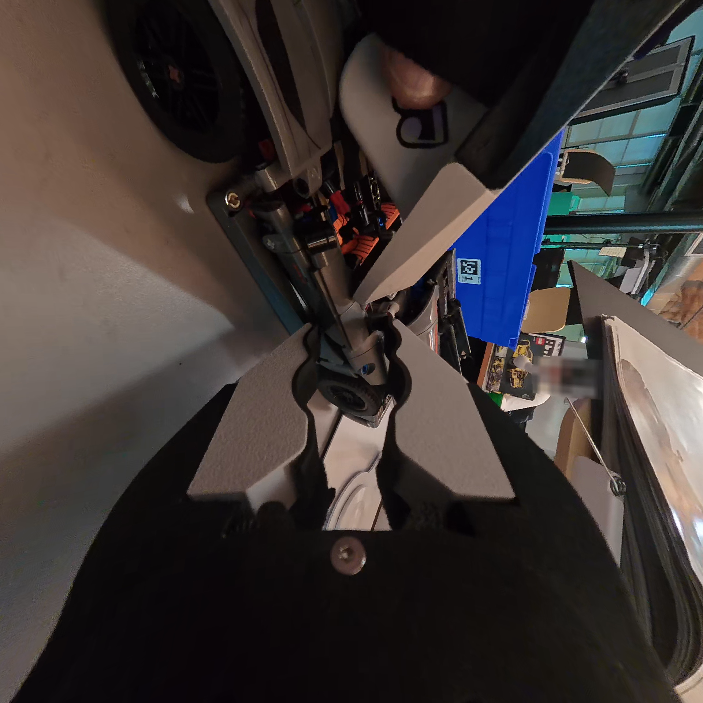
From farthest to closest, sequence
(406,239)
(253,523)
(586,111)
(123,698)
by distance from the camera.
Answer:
(586,111) > (406,239) > (253,523) > (123,698)

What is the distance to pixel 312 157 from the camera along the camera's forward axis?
0.092 metres

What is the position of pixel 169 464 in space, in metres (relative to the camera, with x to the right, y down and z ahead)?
(-0.042, 0.026, 0.068)

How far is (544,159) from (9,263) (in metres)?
0.352

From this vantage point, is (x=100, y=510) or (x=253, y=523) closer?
(x=253, y=523)

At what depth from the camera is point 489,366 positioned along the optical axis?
1.809 metres

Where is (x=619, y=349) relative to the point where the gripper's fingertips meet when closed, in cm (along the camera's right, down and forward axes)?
(20.0, 1.3, 6.9)

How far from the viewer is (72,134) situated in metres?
0.081

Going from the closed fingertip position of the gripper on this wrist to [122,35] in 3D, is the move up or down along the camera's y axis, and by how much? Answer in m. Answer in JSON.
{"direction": "up", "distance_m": 0.071}

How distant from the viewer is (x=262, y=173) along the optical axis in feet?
0.348

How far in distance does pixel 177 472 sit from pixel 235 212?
0.096 meters

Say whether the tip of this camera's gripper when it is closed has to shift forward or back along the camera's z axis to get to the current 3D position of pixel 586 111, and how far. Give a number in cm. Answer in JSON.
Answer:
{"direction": "forward", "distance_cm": 96.7}

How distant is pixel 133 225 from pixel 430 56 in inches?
3.88

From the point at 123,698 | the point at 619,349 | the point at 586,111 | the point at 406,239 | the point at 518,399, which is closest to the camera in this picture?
the point at 123,698

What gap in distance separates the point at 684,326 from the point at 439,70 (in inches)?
257.34

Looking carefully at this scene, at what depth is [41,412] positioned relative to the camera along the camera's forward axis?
86 mm

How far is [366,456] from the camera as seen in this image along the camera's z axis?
0.289 meters

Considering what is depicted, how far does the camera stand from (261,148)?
0.336 ft

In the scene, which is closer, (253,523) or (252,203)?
(253,523)

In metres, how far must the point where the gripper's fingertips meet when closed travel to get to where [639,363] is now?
0.242

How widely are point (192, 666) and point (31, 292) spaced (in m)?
0.097

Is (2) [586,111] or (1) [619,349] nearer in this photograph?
(1) [619,349]

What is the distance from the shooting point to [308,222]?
111mm

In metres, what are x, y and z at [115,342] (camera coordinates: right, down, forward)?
(-0.079, -0.003, 0.098)

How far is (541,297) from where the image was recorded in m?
1.912

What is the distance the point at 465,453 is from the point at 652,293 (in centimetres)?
703.7

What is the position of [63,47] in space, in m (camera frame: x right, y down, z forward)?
(-0.075, -0.079, 0.077)
